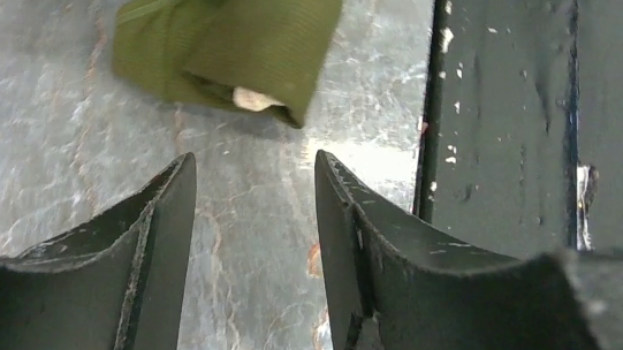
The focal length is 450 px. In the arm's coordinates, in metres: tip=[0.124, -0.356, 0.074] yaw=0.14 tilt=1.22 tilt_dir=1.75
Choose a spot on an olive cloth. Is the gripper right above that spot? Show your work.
Olive cloth: at (240, 44)
Going straight down, the gripper lands at: (270, 193)
Gap right in the picture ~ -0.008 m
Gap up in the picture ~ 0.054 m
Picture right, in the arm's axes = (cos(yaw), sin(yaw)) = (cos(0.14), sin(0.14)) = (0.990, 0.140)
Picture up, in the arm's axes = (-sin(yaw), cos(yaw)) = (-0.140, 0.990)
Move = gap right * picture right + gap up * picture up = -0.008 * (0.990, 0.140) + 0.054 * (-0.140, 0.990) = (-0.015, 0.052) m
Target = tip + move = (0.124, -0.356) + (-0.015, 0.052) = (0.109, -0.304) m
Distance to move = sqrt((-0.015)**2 + 0.052**2) = 0.054 m
Lined up (within 0.02 m)? 0.054 >= 0.02, so no
